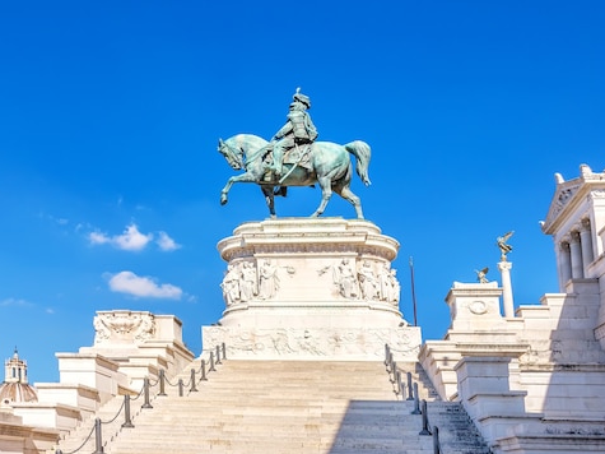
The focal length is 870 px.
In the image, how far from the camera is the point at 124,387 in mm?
24641

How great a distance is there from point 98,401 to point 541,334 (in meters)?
14.7

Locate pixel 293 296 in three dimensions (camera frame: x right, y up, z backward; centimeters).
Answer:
(-34, -262, -3295)

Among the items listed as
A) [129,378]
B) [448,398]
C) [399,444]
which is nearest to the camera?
[399,444]

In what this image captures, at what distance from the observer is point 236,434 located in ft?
61.2

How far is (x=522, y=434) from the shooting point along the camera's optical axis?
1512 centimetres

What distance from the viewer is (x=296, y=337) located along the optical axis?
31.0m

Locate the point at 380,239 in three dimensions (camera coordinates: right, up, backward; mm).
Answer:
(3028, -471, -34154)

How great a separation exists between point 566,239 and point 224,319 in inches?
866

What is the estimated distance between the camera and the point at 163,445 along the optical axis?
18.2 metres

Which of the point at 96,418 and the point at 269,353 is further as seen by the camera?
the point at 269,353

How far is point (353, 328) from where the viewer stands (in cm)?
3103

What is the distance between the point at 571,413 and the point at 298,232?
12.2 m

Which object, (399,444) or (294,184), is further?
(294,184)

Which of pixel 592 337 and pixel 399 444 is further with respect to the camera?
pixel 592 337

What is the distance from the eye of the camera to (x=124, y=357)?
88.6ft

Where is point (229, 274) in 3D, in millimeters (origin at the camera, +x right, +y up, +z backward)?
(-2883, -1897, -34583)

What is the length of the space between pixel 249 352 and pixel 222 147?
9.22m

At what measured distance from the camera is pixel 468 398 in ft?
62.7

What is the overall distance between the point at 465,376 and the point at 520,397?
57.0 inches

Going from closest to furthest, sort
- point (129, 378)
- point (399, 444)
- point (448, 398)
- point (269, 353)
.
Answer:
point (399, 444) → point (448, 398) → point (129, 378) → point (269, 353)

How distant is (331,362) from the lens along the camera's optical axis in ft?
90.1

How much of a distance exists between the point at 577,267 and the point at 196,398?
96.1ft
